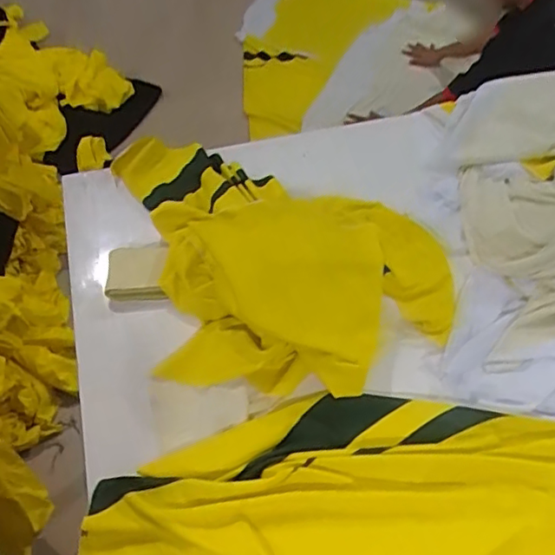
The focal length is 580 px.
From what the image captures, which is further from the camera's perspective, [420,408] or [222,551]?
[420,408]

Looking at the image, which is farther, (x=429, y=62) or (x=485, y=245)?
(x=429, y=62)

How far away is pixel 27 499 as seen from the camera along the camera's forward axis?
3.486ft

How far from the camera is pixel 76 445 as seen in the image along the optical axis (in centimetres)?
146.5

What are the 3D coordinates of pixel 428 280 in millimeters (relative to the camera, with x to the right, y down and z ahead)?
(191, 4, 740)

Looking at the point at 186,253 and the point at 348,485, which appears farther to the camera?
the point at 186,253

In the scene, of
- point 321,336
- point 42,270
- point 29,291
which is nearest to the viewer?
point 321,336

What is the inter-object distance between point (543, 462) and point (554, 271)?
0.750ft

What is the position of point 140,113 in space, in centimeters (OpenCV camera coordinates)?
(-62.5, -75.2, 267.7)

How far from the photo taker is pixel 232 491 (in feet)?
1.900

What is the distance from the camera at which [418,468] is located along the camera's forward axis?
59.9 centimetres

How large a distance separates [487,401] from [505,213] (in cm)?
26.3

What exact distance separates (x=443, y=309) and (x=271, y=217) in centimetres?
23.9

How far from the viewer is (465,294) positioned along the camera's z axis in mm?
735

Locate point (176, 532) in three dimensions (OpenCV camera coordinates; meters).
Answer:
(-0.097, 0.245, 0.561)

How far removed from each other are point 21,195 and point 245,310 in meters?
1.118

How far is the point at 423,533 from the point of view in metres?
0.571

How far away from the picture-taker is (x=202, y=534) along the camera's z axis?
561 mm

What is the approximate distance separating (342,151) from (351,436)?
0.458m

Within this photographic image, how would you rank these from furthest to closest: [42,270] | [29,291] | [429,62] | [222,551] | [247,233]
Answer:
[429,62] → [42,270] → [29,291] → [247,233] → [222,551]

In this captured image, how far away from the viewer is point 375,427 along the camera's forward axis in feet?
2.087

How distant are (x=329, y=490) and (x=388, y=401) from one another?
0.400ft

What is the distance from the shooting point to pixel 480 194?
815 mm
